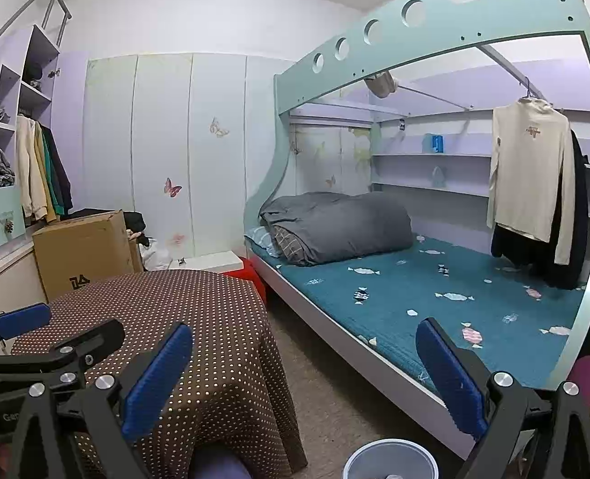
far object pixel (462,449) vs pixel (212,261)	Pixel (212,261)
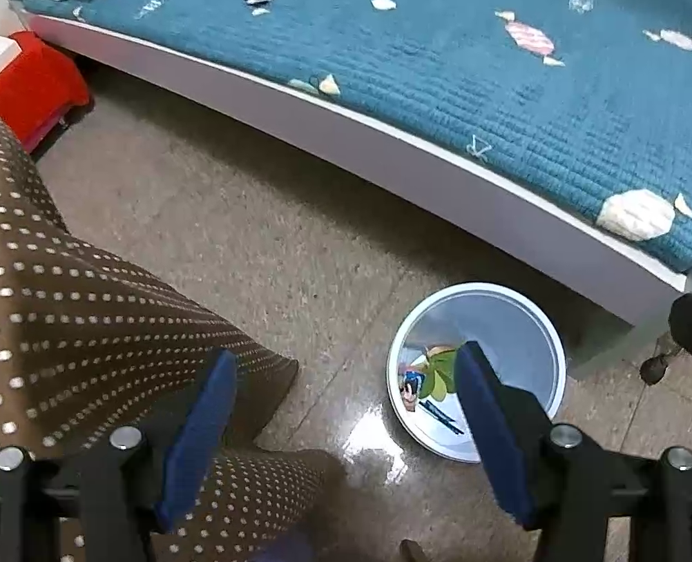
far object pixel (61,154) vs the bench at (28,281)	Pixel (61,154)
